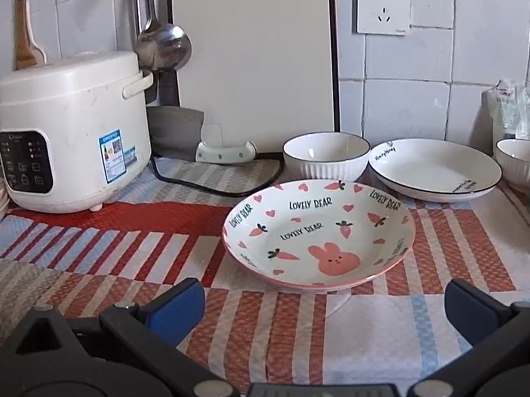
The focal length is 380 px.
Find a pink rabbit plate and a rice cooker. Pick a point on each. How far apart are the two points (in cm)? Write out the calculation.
Pink rabbit plate: pixel (319, 234), depth ≈ 41.6 cm
Rice cooker: pixel (71, 131), depth ≈ 39.5 cm
Gap across the image ≈ 33.9 cm
Depth gap = 41.6 - 39.5 = 2.1 cm
Distance = √(gap across the image² + depth gap²) = √(33.9² + 2.1²) = 34.0 cm
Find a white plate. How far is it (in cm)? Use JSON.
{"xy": [435, 168], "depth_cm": 56.9}
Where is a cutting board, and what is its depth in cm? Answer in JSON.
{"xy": [254, 35], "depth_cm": 55.1}
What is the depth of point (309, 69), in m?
0.567
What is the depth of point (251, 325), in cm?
30.3
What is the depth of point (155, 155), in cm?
65.1
